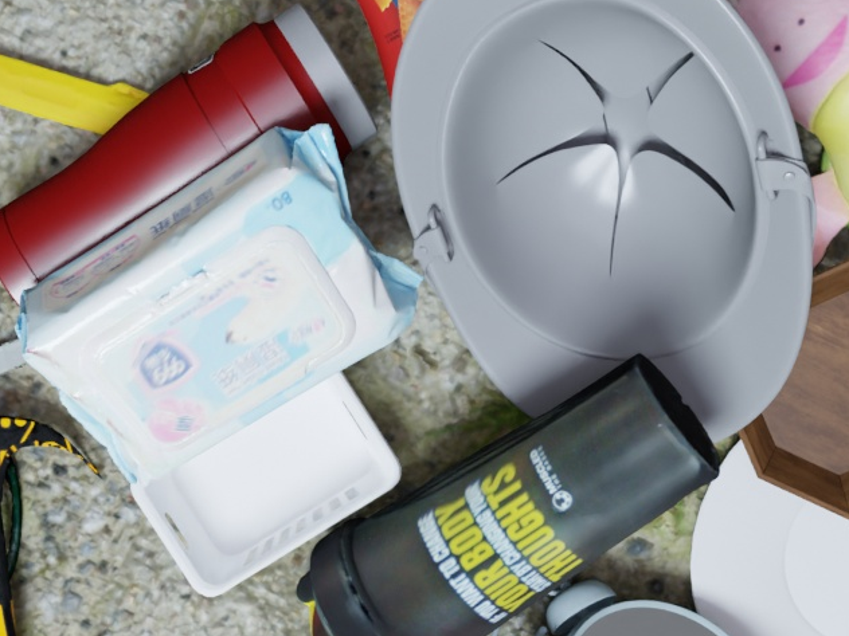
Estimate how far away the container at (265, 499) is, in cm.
66.9
